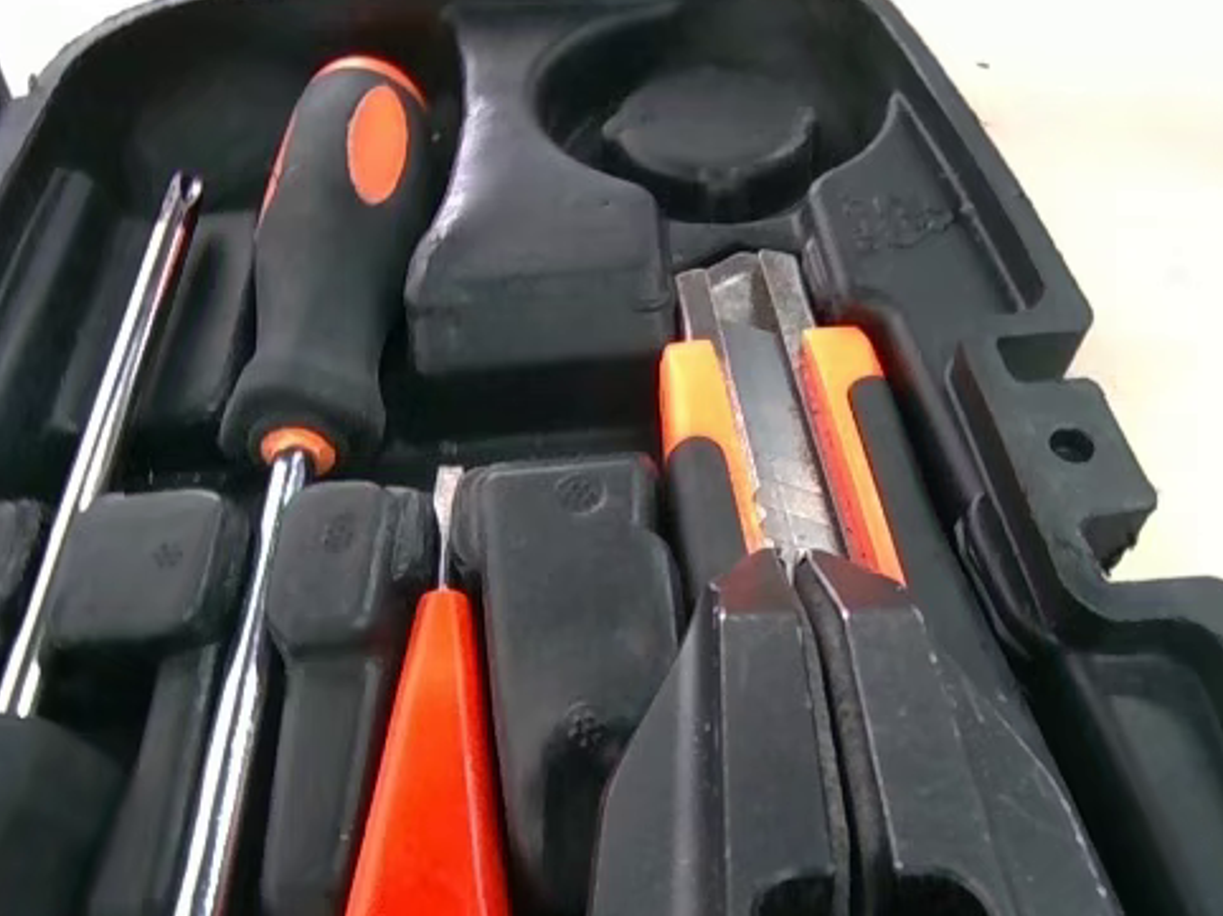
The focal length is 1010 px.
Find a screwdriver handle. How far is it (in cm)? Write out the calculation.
Location: (351, 191)
Endpoints: (258, 247), (402, 280)
Size in pixels = √((402 − 258)² + (280 − 247)²) = 148 px
Physical size ≈ 2.1 cm
Distance = focal length × physical size / size in pixels = 1010 × 2.1 / 148 = 14.3 cm
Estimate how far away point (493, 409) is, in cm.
13.4
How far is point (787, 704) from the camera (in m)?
0.068
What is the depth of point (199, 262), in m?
0.146
